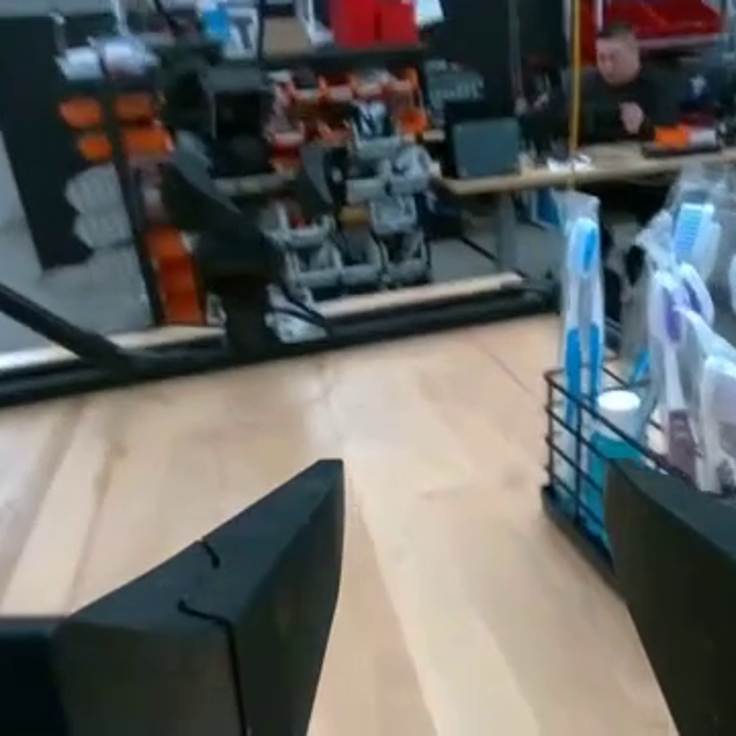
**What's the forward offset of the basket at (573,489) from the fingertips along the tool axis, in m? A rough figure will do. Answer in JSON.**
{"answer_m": 0.26}

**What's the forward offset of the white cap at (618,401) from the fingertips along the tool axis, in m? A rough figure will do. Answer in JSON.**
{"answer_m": 0.24}

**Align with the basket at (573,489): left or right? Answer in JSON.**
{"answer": "right"}

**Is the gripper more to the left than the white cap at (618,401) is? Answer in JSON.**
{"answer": true}

